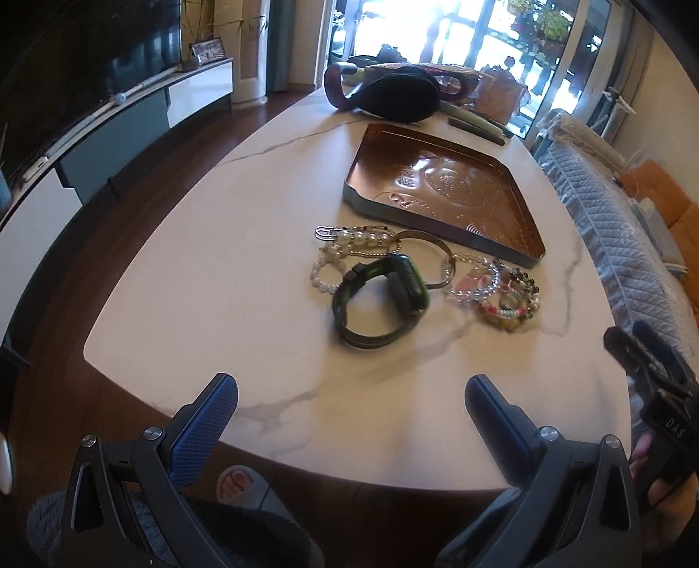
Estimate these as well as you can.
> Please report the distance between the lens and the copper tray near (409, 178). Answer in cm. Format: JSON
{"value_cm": 31.9}
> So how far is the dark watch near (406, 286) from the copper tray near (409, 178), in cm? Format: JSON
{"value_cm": 20.9}
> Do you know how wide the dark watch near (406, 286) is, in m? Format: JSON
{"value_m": 0.065}
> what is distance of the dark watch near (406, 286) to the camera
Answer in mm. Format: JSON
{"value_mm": 174}
